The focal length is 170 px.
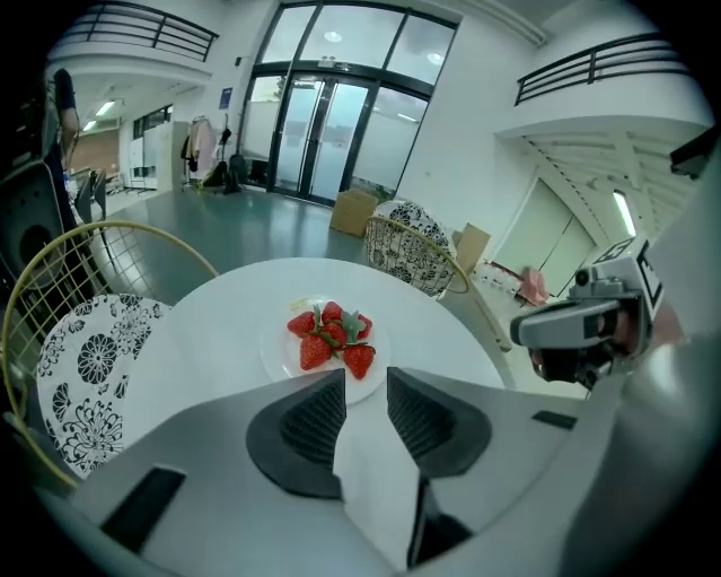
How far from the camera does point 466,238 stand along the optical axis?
2661mm

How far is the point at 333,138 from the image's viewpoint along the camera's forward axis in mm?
2306

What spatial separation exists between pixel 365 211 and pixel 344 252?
1.829 feet

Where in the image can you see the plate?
[279, 351]

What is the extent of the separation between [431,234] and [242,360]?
0.468 metres

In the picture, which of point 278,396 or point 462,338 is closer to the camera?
point 278,396

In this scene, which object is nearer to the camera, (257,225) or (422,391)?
(422,391)

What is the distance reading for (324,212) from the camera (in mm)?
2709

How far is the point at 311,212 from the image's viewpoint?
2584mm

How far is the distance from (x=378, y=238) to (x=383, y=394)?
1.645 ft

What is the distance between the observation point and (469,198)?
238.8cm

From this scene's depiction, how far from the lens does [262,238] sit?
1735 millimetres

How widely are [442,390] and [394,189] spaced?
320.4cm

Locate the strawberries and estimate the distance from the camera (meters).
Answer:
[333,332], 0.162 meters

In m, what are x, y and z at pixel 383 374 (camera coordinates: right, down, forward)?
(0.028, 0.107, 0.200)

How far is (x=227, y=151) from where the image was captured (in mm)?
2048

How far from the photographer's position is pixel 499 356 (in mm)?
1311

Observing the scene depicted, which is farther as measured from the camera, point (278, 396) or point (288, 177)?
point (288, 177)

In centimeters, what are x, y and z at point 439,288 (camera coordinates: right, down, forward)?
(25.5, 0.0, 52.4)
